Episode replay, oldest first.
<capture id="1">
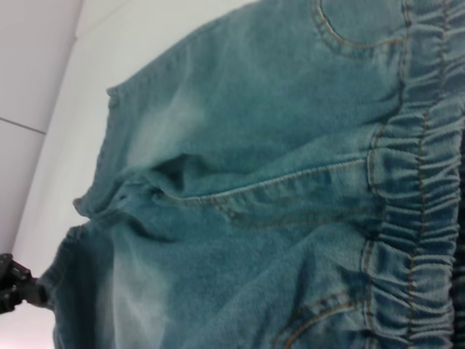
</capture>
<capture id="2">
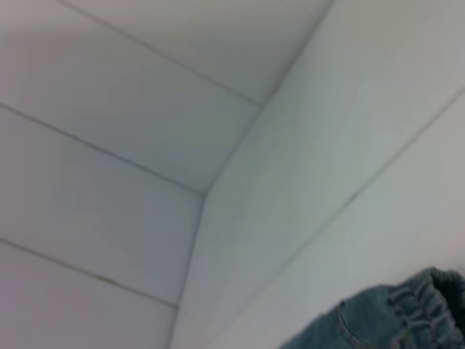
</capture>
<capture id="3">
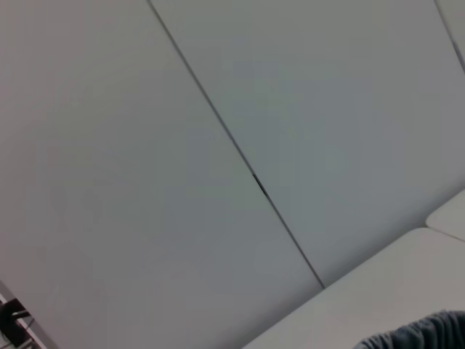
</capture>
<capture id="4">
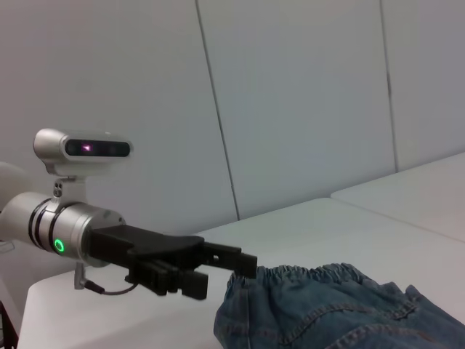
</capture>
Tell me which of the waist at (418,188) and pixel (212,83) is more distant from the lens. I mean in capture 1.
Pixel (212,83)
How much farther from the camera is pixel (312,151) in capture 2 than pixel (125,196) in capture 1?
26.1 cm
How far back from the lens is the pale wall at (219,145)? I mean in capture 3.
64.5 cm
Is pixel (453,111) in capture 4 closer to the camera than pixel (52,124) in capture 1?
No
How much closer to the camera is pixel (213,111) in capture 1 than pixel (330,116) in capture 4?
54.2 cm
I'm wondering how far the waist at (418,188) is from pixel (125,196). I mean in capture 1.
29.5 cm
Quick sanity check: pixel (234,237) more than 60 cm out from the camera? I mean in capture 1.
No
